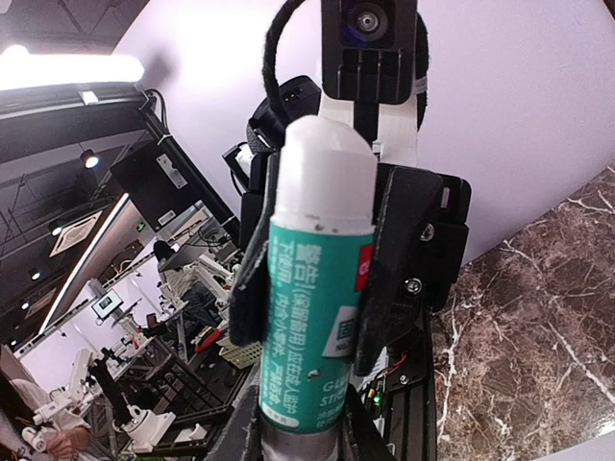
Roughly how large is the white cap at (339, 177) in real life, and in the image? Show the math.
Actual size ≈ 1.9 cm
Endpoints: (280, 169), (374, 182)
Size in the image = √((374 − 280)² + (182 − 169)²) = 95 px
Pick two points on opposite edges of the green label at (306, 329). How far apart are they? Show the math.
Actual size ≈ 1.9 cm
Endpoints: (267, 325), (354, 336)
Size in the image = √((354 − 267)² + (336 − 325)²) = 88 px
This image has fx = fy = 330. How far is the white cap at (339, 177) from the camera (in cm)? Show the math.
Depth = focal length × actual size / size in the image = 330 × 1.9 / 95 = 6.6 cm
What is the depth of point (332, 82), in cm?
11.9
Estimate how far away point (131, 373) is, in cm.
274.0
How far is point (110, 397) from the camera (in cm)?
76.1
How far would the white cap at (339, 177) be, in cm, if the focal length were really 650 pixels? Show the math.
Depth = focal length × actual size / size in the image = 650 × 1.9 / 95 = 13.0 cm
